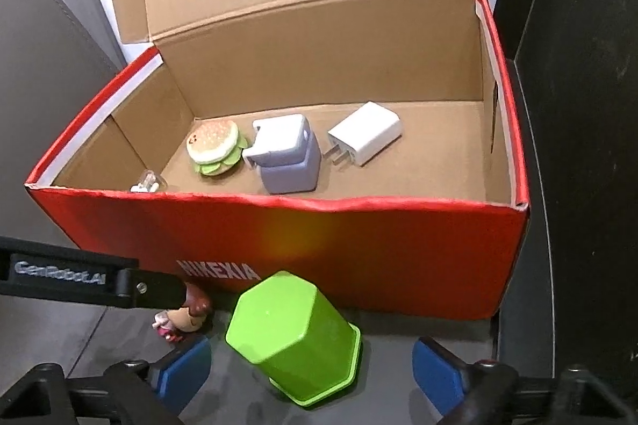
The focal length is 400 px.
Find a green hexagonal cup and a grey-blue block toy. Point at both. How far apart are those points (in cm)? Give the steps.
Green hexagonal cup: at (293, 337), depth ≈ 16.3 cm
Grey-blue block toy: at (286, 155), depth ≈ 26.0 cm
Gap in the image plane ≈ 9.9 cm
Depth gap = 26.0 - 16.3 = 9.7 cm
Distance = √(gap in the image plane² + depth gap²) = √(9.9² + 9.7²) = 13.9 cm
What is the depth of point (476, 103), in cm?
29.2
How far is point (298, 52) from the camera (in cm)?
30.3
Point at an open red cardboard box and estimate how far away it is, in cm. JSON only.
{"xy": [353, 257], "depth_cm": 17.0}
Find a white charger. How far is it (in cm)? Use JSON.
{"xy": [366, 132], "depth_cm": 27.8}
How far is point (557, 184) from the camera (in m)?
0.208
